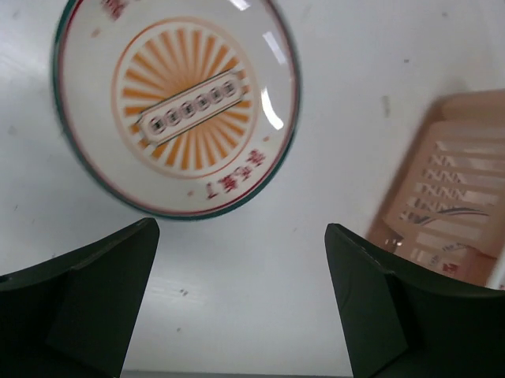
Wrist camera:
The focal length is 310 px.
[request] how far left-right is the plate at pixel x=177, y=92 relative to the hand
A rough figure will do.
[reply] Best guess: 5 cm to the left.
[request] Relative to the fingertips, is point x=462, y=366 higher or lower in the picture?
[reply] In the picture, point x=462, y=366 appears lower than the fingertips.
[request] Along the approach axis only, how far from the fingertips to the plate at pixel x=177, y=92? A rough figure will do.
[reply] Close to 13 cm.
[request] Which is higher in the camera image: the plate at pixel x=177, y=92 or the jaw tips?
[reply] The plate at pixel x=177, y=92 is higher in the camera image.
